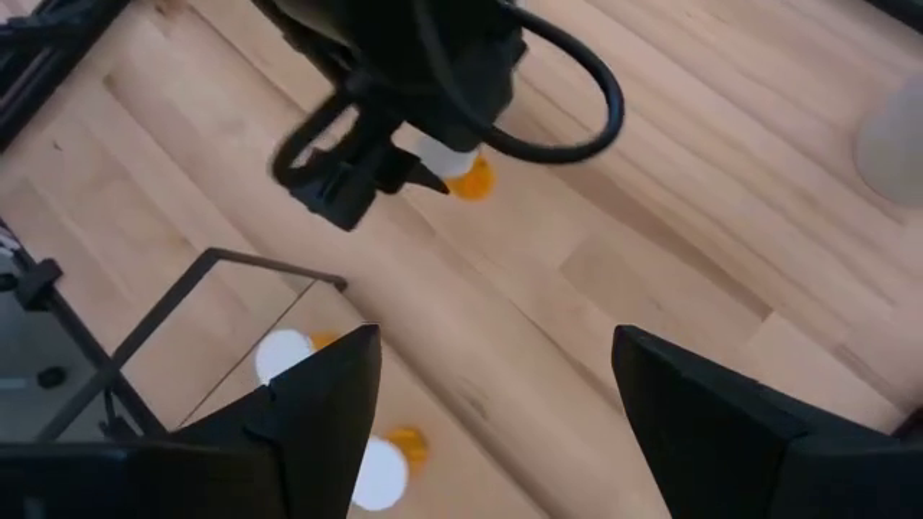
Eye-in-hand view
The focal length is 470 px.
Question: What would it take, sideways and vertically, for the arm to point at the white cap near (283, 348) (m)? Digits only. Use signs: + is right and up.
Answer: -0.135, -0.118

Question: How far away from the viewer does the white cap near (283, 348) sit (m)? Digits only.
Answer: 0.334

